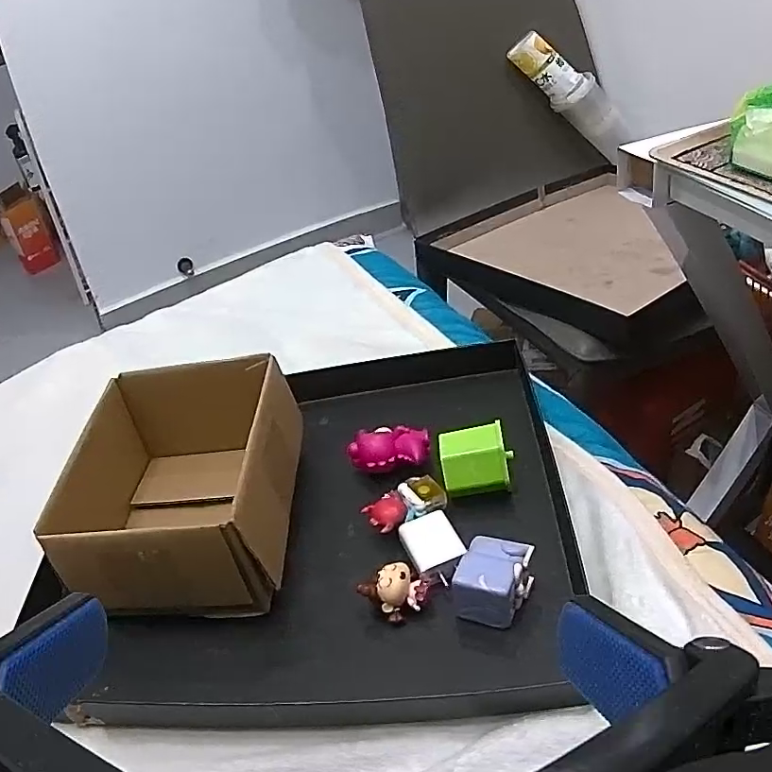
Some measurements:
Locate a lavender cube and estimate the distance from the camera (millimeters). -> 490,577, 435 millimetres
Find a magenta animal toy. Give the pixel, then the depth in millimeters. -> 386,447, 570 millimetres
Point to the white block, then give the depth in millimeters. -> 431,541, 498 millimetres
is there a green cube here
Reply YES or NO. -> YES
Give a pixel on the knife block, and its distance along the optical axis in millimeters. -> no knife block visible
